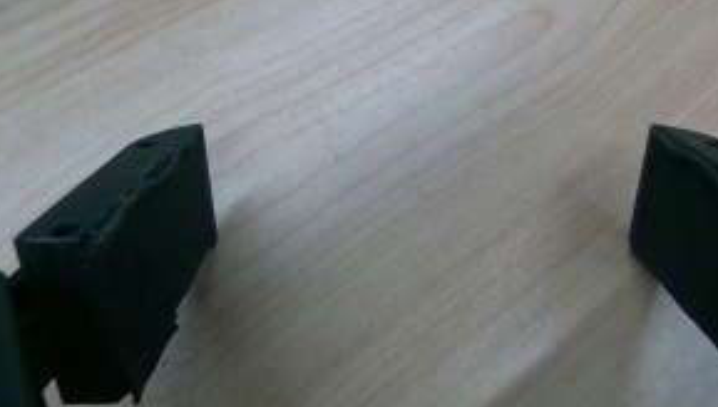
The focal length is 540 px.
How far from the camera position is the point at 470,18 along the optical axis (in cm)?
12.3

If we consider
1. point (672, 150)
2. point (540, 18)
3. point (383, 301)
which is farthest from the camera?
point (540, 18)

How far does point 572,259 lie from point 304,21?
0.078m

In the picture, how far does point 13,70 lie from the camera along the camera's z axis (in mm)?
121

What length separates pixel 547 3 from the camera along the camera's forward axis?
0.405 feet

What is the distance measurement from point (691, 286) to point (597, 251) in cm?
2.3

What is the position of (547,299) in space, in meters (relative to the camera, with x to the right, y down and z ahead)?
(0.036, 0.018, 0.101)

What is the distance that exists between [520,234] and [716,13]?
0.077 metres

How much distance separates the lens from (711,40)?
0.119 metres

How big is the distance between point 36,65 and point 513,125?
0.347 ft

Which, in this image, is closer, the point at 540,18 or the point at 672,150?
the point at 672,150

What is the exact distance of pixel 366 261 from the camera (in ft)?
0.342

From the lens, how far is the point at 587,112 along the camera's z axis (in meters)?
0.113

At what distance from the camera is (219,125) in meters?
0.115

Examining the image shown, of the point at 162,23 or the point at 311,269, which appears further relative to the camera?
the point at 162,23

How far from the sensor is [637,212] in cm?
9.4

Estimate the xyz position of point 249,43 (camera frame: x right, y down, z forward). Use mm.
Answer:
(-25, -36, 122)

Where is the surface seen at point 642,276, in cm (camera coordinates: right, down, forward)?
(5.4, 1.4, 10.1)

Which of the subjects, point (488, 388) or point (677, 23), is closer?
point (488, 388)

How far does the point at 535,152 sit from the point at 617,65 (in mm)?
31

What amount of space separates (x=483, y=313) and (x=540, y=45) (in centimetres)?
6.3

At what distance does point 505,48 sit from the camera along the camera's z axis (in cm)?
12.0

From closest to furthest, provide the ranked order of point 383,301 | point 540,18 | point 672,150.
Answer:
point 672,150, point 383,301, point 540,18
